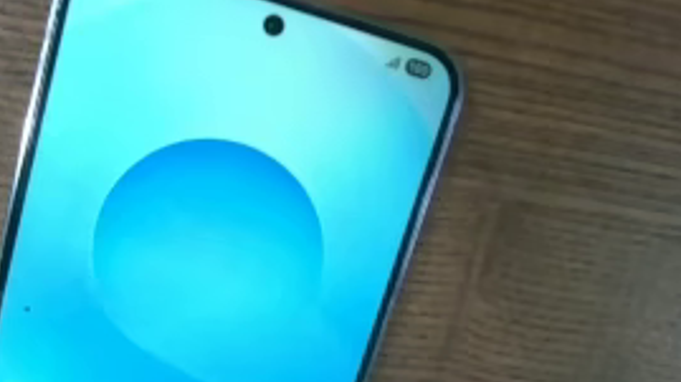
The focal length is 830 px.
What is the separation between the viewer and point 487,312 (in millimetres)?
168

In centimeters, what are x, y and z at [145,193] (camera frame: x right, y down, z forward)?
(-3.4, 0.1, 14.4)

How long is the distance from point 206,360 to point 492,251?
6.1cm

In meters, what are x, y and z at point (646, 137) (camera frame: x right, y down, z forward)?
(0.061, -0.010, 0.168)

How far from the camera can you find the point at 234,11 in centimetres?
14.2

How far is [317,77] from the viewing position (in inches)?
5.73

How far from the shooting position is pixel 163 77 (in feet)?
0.47

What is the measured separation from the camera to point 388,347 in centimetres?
16.5

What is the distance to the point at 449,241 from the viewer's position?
0.16m

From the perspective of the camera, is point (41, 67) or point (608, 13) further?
point (608, 13)

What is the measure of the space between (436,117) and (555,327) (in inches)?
2.12

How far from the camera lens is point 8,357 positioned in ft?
0.48

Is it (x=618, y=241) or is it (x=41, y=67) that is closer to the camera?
(x=41, y=67)

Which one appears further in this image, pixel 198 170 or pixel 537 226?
pixel 537 226

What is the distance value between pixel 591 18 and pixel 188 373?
0.10 m

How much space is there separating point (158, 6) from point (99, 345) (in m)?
0.06

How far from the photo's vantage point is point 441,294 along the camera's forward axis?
0.543 feet

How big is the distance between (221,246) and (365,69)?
1.59 inches

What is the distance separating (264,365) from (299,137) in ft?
0.14

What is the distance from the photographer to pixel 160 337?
149mm

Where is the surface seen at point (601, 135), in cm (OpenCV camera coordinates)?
(5.1, -1.1, 16.6)
